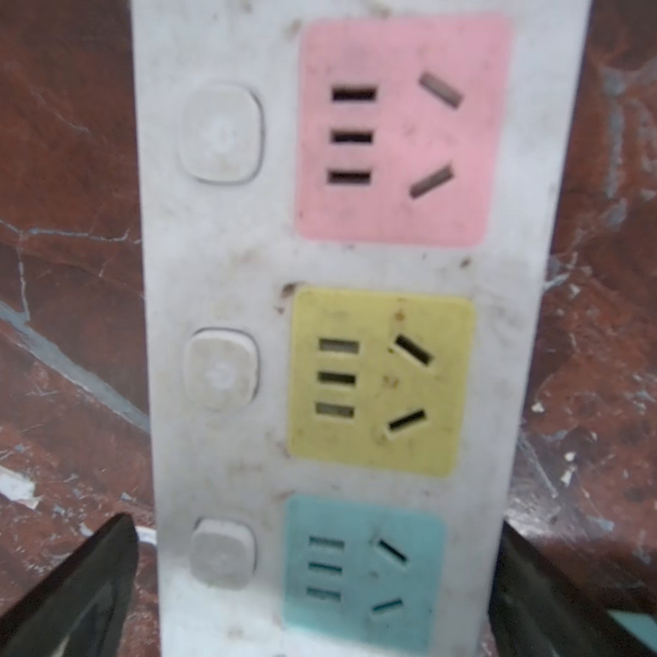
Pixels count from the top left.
the long white plastic power strip at x=215, y=272 lateral offset from the fingertips = 1.8 centimeters left
Up or down in image to aim the fingers at the long white plastic power strip at x=215, y=272 = up
camera range to the long white plastic power strip at x=215, y=272 = 7.3 centimeters
